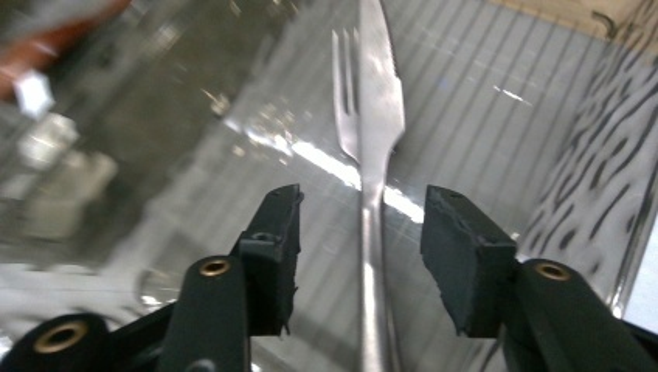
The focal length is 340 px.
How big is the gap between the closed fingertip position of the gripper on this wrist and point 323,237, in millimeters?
53

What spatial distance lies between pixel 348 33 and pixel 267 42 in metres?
0.048

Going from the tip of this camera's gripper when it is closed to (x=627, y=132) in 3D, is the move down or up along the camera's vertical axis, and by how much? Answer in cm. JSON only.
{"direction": "up", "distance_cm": 2.4}

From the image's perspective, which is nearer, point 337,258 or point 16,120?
point 337,258

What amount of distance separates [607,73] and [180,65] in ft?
0.748

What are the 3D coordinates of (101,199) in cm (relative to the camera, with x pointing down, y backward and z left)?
(0.7, -18.2, 12.3)

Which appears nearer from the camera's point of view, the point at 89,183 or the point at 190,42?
the point at 89,183

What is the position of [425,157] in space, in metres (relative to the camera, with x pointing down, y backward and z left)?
(-0.014, -0.171, -0.049)

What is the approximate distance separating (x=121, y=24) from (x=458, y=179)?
23.4 cm

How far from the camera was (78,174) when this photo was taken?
0.619 ft

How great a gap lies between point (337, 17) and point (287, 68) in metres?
0.045

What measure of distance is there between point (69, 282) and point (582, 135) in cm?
25.6

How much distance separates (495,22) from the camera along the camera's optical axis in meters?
0.191

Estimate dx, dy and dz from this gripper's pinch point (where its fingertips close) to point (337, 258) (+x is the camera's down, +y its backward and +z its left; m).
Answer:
(0.027, -0.046, 0.005)

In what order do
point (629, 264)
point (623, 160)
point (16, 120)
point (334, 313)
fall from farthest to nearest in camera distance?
point (16, 120)
point (334, 313)
point (623, 160)
point (629, 264)

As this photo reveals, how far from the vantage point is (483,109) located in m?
0.176

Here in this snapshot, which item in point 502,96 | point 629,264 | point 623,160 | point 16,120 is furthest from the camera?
point 16,120

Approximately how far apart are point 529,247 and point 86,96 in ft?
0.842

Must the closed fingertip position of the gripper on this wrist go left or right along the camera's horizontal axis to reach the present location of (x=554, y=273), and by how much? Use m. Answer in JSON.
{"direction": "right", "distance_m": 0.036}

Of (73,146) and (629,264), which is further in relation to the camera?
(73,146)

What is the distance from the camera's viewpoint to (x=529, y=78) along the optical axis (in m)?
0.179

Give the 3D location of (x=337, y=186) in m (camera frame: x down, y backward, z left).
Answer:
(0.000, -0.168, -0.004)

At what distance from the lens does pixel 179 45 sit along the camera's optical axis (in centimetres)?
21.0

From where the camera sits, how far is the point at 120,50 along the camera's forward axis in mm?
215

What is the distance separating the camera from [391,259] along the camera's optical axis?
15.6 centimetres

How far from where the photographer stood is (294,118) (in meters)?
0.182

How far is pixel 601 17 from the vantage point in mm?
179
